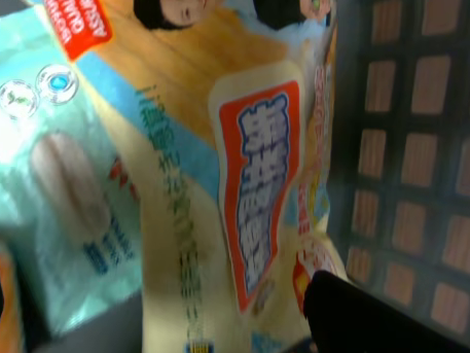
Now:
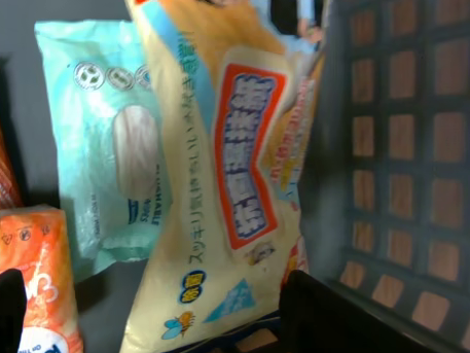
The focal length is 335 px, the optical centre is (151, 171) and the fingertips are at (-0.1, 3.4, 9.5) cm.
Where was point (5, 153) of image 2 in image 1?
out of view
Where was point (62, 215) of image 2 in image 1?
[8, 261]
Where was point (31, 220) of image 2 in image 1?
out of view
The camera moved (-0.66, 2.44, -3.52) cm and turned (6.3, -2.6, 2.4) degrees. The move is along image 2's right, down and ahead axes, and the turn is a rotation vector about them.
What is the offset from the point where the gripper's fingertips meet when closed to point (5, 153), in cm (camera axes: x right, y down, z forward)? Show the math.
Match in image 1: out of view, so can't triangulate
Depth by eye: about 15.9 cm
Right of the camera = (x - centre x) * depth / focal length = (5 - 151) * 15.9 / 335 = -6.9 cm
Down from the camera = (y - centre y) * depth / focal length = (153 - 171) * 15.9 / 335 = -0.9 cm
Offset = (right, down, depth) - fingertips = (-6.9, -0.9, 15.9) - (-0.1, 3.4, 9.5) = (-6.8, -4.3, 6.4) cm
Between the fingers? no
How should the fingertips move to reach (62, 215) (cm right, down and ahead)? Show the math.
Match in image 1: (8, 261)
Lens distortion: small
Corrected for the turn = (8, 261) rotated by (-6.3, 2.6, -2.4) degrees = (25, 306)
Disparity in y = 306 - 215 = 91 px
Pixels from centre = 306 - 171 = 135 px
Depth = (focal length * move down - pixels from centre * move ahead) / disparity = (335 * 2.44 - 135 * (-3.52)) / 91 = (817.4 - (-475.2)) / 91 = 1292.6 / 91 = 14.2 cm
Right of the camera = (x - centre x) * depth / focal length = (62 - 151) * 14.2 / 335 = -3.8 cm
Down from the camera = (y - centre y) * depth / focal length = (215 - 171) * 14.2 / 335 = 1.9 cm
Offset = (right, down, depth) - fingertips = (-3.8, 1.9, 14.2) - (-0.1, 3.4, 9.5) = (-3.7, -1.5, 4.7) cm
Between the fingers? no
